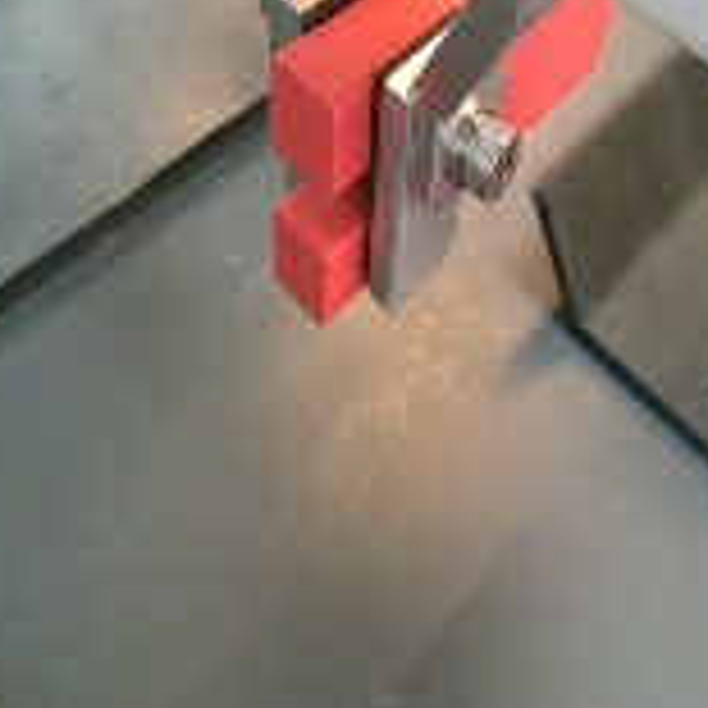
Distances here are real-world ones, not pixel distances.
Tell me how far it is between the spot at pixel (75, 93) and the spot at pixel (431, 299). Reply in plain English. From the spot at pixel (75, 93) to the spot at pixel (431, 299) it is 14.7 cm.
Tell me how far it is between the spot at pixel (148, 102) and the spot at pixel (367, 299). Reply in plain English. From the spot at pixel (148, 102) to the spot at pixel (367, 299) it is 10.6 cm.
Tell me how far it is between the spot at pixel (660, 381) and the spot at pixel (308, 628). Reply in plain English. From the spot at pixel (660, 381) to the spot at pixel (308, 628) it is 13.2 cm.
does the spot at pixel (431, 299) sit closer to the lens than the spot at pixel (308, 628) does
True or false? False
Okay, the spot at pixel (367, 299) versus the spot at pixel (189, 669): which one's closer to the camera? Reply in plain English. Of the spot at pixel (367, 299) and the spot at pixel (189, 669), the one in front from the camera's view is the spot at pixel (189, 669).
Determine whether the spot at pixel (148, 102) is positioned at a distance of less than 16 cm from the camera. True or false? False
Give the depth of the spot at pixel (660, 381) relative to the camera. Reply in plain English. The spot at pixel (660, 381) appears at a camera distance of 24.3 cm.
